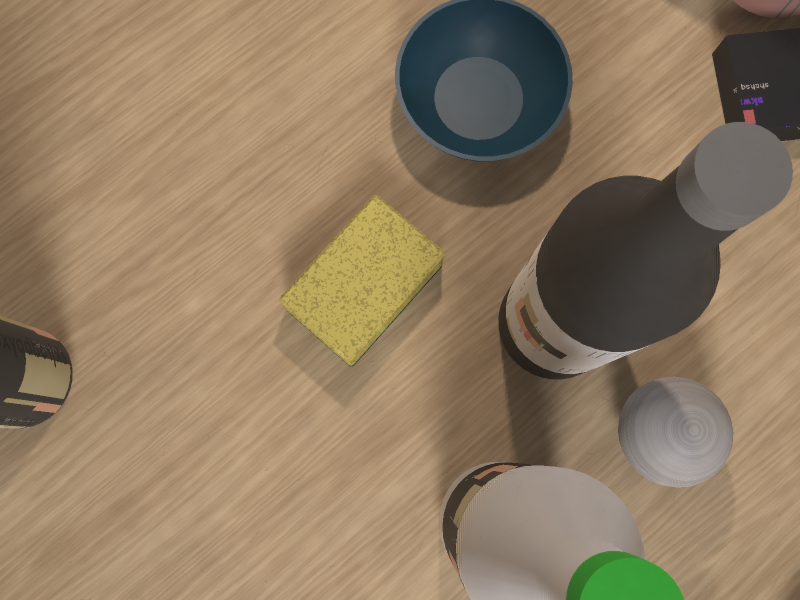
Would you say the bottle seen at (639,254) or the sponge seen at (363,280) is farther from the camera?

The sponge

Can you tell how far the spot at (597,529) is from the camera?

Around 12in

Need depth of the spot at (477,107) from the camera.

Around 22in

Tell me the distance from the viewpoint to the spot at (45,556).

Around 20in

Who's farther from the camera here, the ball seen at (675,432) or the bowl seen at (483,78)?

The bowl

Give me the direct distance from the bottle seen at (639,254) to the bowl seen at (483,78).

Around 12in

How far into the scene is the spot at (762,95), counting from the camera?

Around 21in

